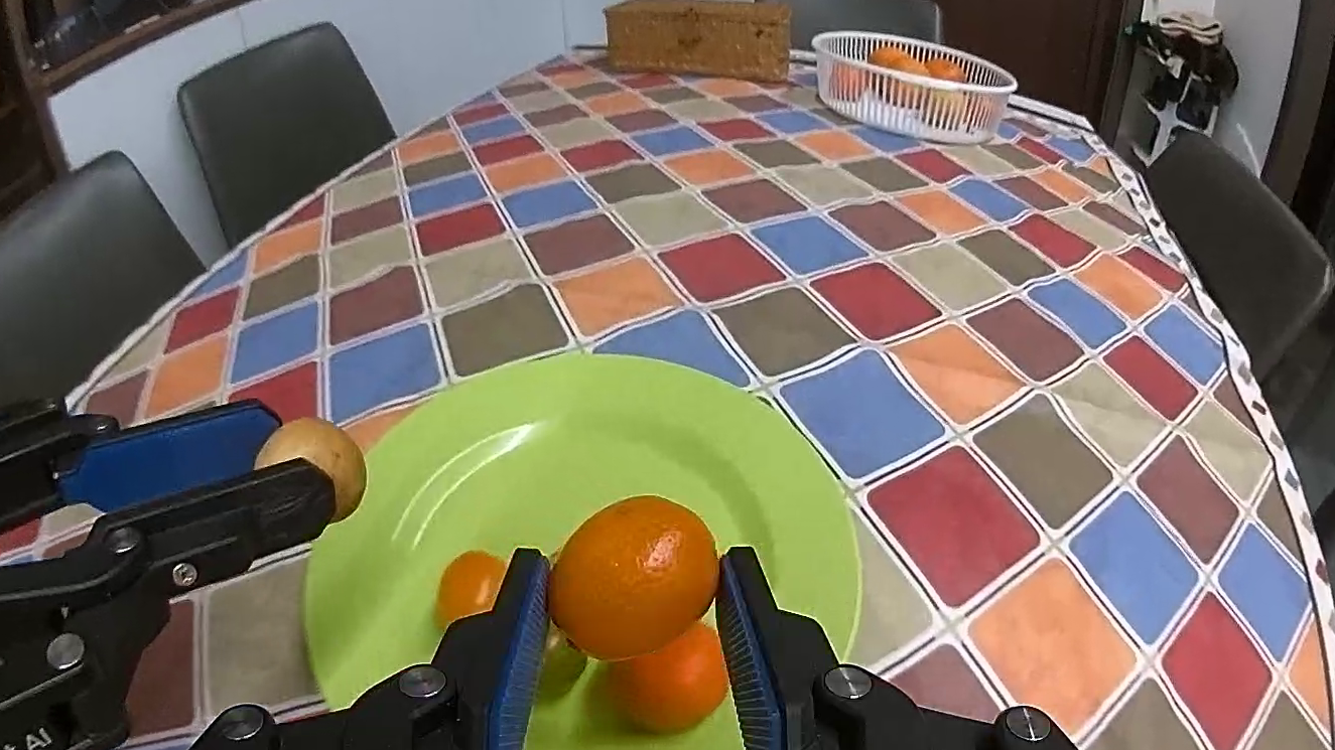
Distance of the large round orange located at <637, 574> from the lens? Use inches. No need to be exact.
That's 4 in.
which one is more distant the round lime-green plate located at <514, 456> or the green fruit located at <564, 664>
That would be the round lime-green plate.
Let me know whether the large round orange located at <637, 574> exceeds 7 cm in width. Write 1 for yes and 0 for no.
0
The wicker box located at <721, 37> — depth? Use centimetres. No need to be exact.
73 cm from the camera.
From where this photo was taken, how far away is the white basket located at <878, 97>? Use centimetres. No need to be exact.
It's about 61 cm away.
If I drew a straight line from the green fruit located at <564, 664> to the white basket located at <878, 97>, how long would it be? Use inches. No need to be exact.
Looks like 27 in.
